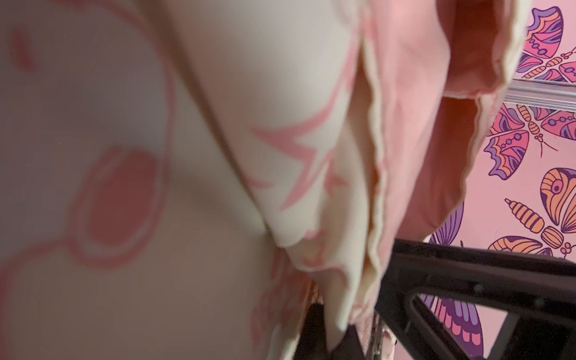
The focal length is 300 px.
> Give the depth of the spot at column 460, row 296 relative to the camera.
3.8 inches
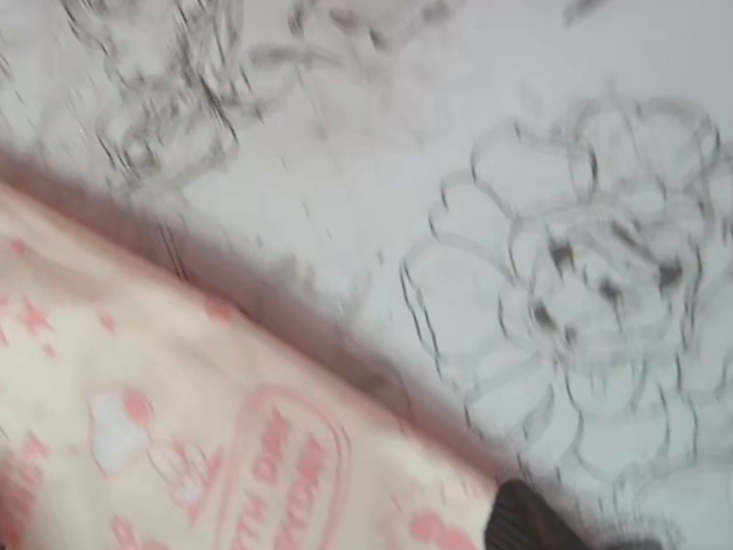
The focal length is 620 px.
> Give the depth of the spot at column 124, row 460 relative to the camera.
8.8 inches
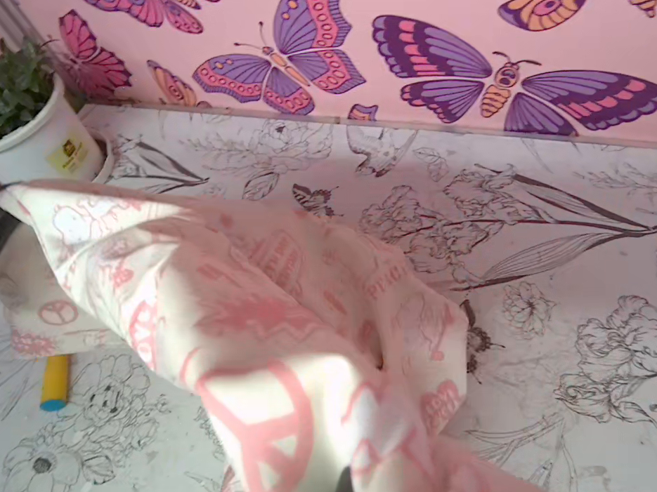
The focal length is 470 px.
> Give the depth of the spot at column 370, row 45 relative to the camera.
25.3 inches
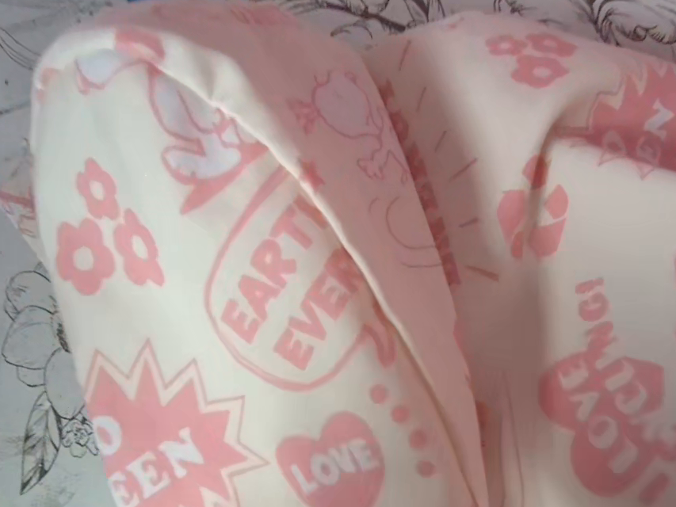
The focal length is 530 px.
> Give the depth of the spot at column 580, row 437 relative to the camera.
4.9 inches
